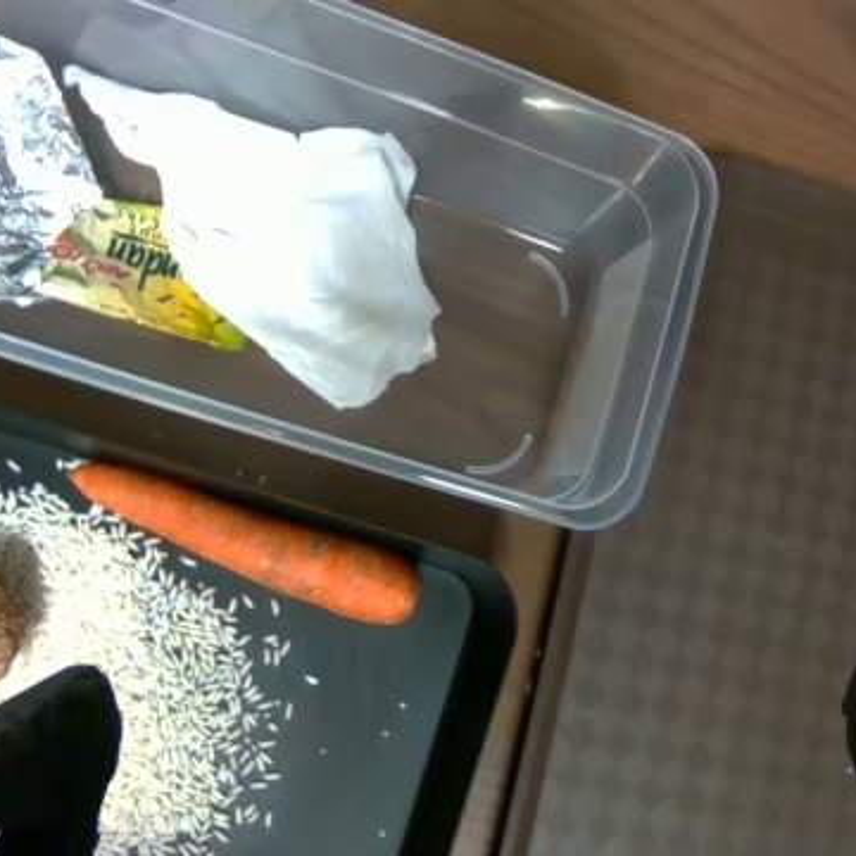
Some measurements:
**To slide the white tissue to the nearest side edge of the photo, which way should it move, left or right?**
left

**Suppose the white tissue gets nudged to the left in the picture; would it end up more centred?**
no

